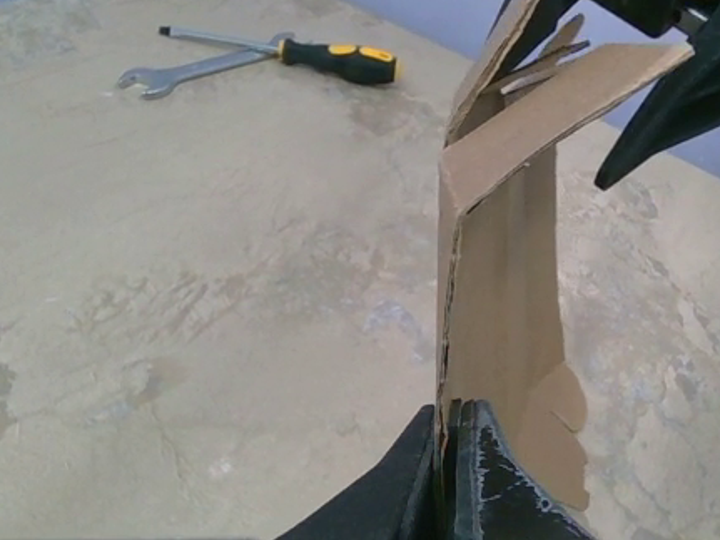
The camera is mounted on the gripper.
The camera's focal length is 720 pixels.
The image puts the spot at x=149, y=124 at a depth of 55.6 centimetres.
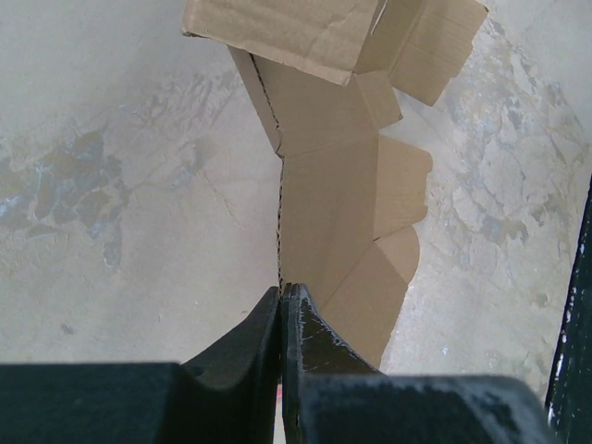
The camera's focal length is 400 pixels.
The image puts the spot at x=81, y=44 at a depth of 35.7 centimetres.
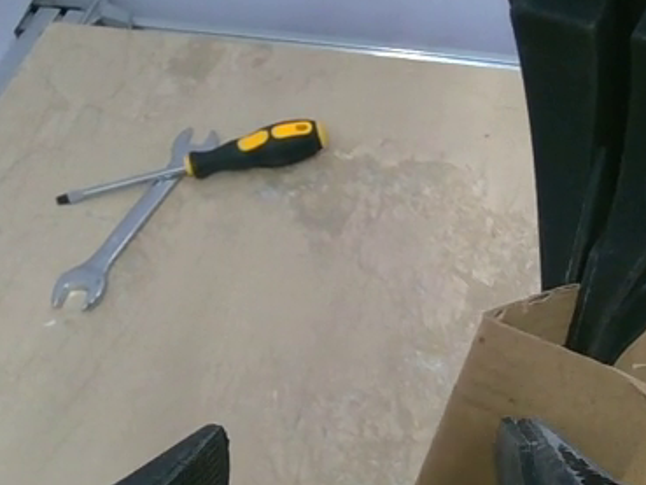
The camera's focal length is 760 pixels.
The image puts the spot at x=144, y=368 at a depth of 49.1 centimetres.
